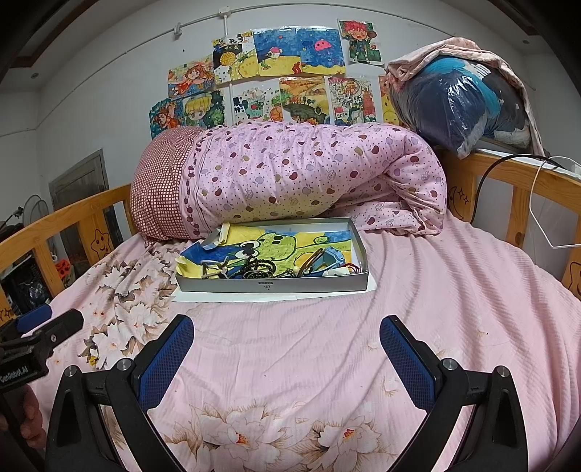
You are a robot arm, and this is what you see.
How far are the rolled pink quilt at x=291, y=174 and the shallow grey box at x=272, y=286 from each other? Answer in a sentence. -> From the rolled pink quilt at x=291, y=174 to the shallow grey box at x=272, y=286 it is 10.3 inches.
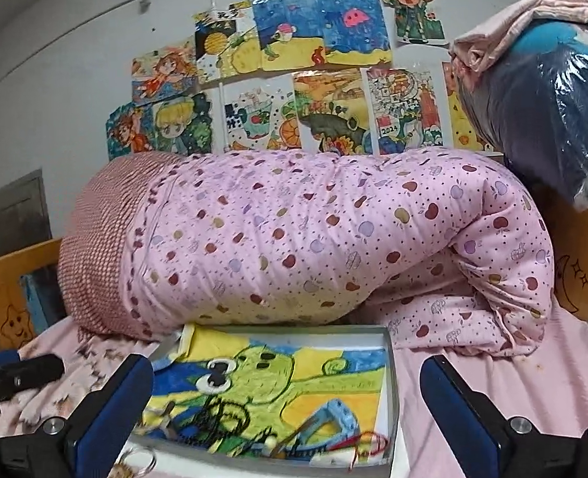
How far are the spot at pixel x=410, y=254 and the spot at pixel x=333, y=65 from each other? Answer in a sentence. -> From the spot at pixel x=410, y=254 to the spot at pixel x=333, y=65 it is 37.2 inches.
